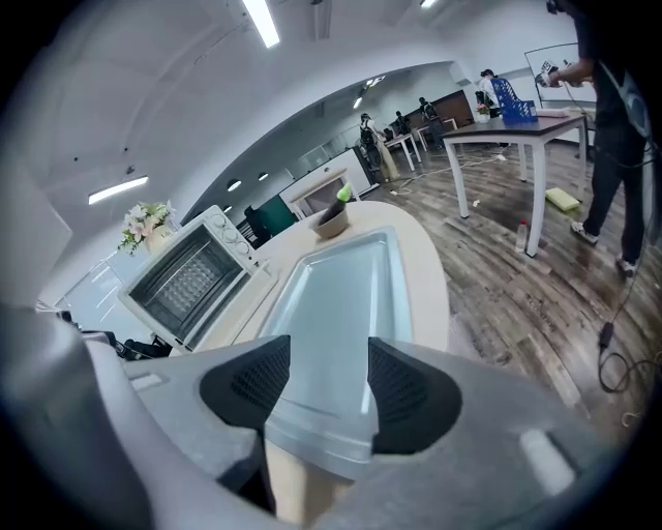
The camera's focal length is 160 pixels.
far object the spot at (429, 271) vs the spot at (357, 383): the spot at (429, 271)
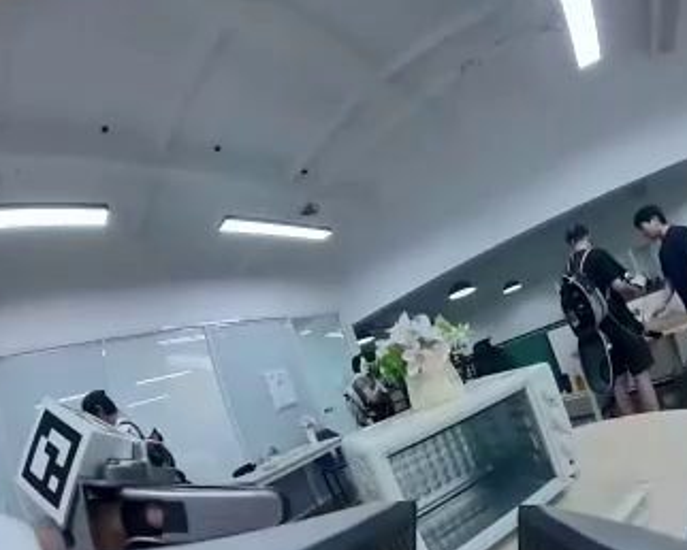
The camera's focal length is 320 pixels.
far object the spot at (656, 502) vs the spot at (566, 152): the spot at (566, 152)
